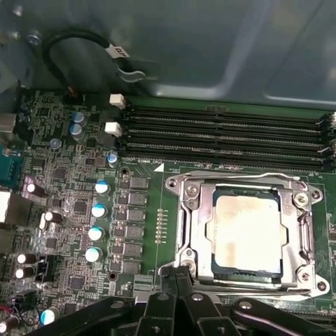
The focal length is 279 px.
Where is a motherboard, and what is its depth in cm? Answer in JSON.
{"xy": [144, 211], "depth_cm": 17.6}
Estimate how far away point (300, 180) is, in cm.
18.1
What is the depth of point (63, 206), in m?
0.179
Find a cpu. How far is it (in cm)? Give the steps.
Location: (246, 234)
Endpoints: (205, 231), (280, 235)
Apparent span = √((280 - 205)² + (235 - 231)²) = 75 px
True span ≈ 4.5 cm
Depth = focal length · true span / apparent span = 279 · 4.5 / 75 = 16.7 cm
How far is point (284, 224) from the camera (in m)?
0.169
